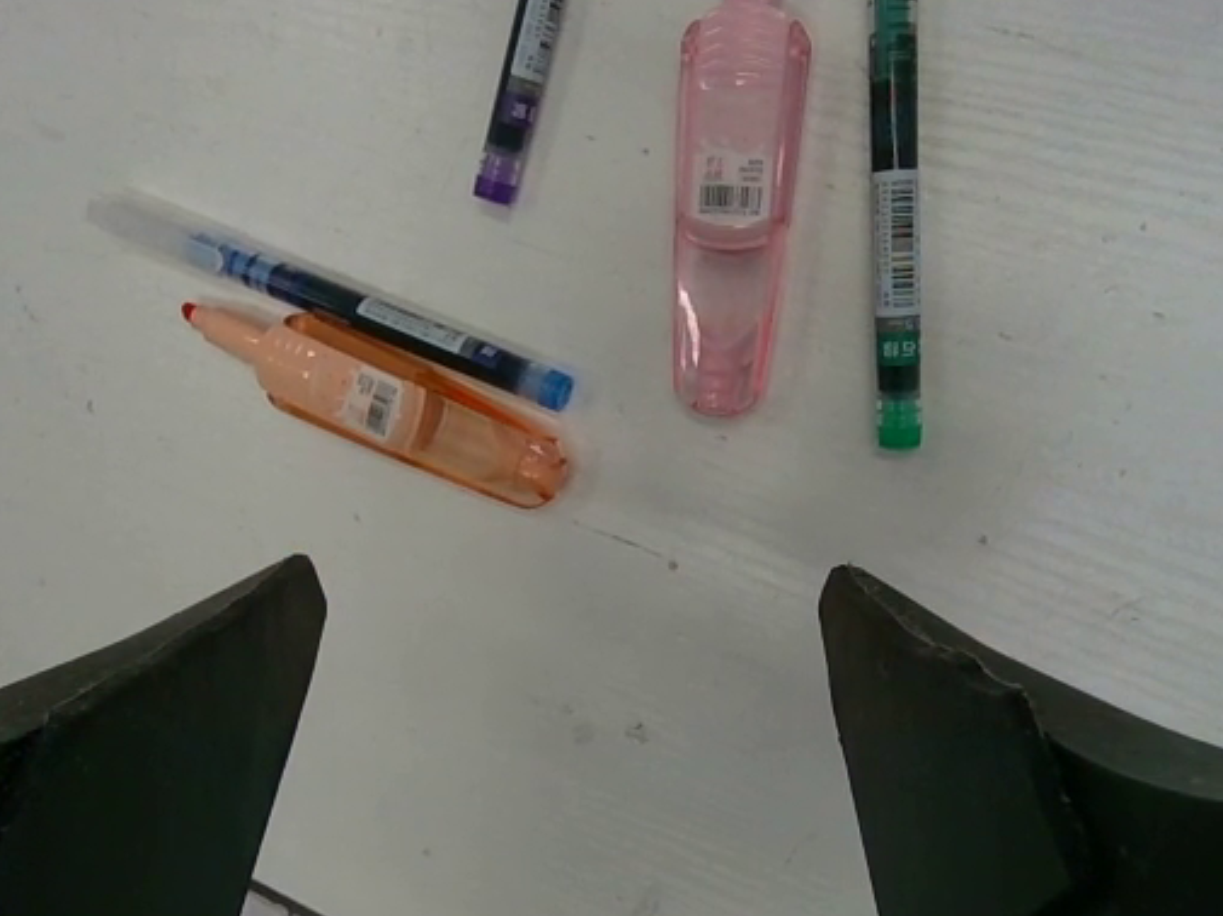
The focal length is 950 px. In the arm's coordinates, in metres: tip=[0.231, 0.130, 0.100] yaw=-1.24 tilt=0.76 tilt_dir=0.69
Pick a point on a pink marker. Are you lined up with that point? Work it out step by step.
Pink marker: pixel (744, 54)
Spot straight below the gripper: (698, 488)
Error right in the image ≈ 0.012 m
Error up in the image ≈ 0.094 m
Image right, in the arm's axes = (cos(yaw), sin(yaw)) = (cos(-1.24), sin(-1.24)) = (0.325, -0.946)
Image up, in the arm's axes = (-sin(yaw), cos(yaw)) = (0.946, 0.325)
Move = error right × image right + error up × image up = 0.012 × (0.325, -0.946) + 0.094 × (0.946, 0.325) = (0.093, 0.019) m
New position = tip + move = (0.231, 0.130) + (0.093, 0.019) = (0.324, 0.149) m
Length of the move = √(0.093² + 0.019²) = 0.095 m
Lined up (within 0.02 m)? 0.095 ≥ 0.02, so no
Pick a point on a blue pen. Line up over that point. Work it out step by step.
Blue pen: pixel (158, 226)
Spot straight below the gripper: (698, 488)
Error right in the image ≈ -0.154 m
Error up in the image ≈ 0.065 m
Image right, in the arm's axes = (cos(yaw), sin(yaw)) = (cos(-1.24), sin(-1.24)) = (0.325, -0.946)
Image up, in the arm's axes = (-sin(yaw), cos(yaw)) = (0.946, 0.325)
Move = error right × image right + error up × image up = -0.154 × (0.325, -0.946) + 0.065 × (0.946, 0.325) = (0.011, 0.167) m
New position = tip + move = (0.231, 0.130) + (0.011, 0.167) = (0.242, 0.297) m
Length of the move = √(0.011² + 0.167²) = 0.167 m
Lined up before the move (within 0.02 m)? 0.167 ≥ 0.02, so no
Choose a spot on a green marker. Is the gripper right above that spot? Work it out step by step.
Green marker: pixel (894, 73)
Spot straight below the gripper: (698, 488)
Error right in the image ≈ 0.041 m
Error up in the image ≈ 0.089 m
Image right, in the arm's axes = (cos(yaw), sin(yaw)) = (cos(-1.24), sin(-1.24)) = (0.325, -0.946)
Image up, in the arm's axes = (-sin(yaw), cos(yaw)) = (0.946, 0.325)
Move = error right × image right + error up × image up = 0.041 × (0.325, -0.946) + 0.089 × (0.946, 0.325) = (0.098, -0.010) m
New position = tip + move = (0.231, 0.130) + (0.098, -0.010) = (0.329, 0.120) m
Length of the move = √(0.098² + (-0.010)²) = 0.099 m
Lined up (within 0.02 m)? 0.099 ≥ 0.02, so no
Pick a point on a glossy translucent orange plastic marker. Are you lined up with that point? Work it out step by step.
Glossy translucent orange plastic marker: pixel (325, 371)
Spot straight below the gripper: (698, 488)
Error right in the image ≈ -0.095 m
Error up in the image ≈ 0.026 m
Image right, in the arm's axes = (cos(yaw), sin(yaw)) = (cos(-1.24), sin(-1.24)) = (0.325, -0.946)
Image up, in the arm's axes = (-sin(yaw), cos(yaw)) = (0.946, 0.325)
Move = error right × image right + error up × image up = -0.095 × (0.325, -0.946) + 0.026 × (0.946, 0.325) = (-0.006, 0.098) m
New position = tip + move = (0.231, 0.130) + (-0.006, 0.098) = (0.225, 0.228) m
Length of the move = √((-0.006)² + 0.098²) = 0.098 m
Lined up (within 0.02 m)? 0.098 ≥ 0.02, so no
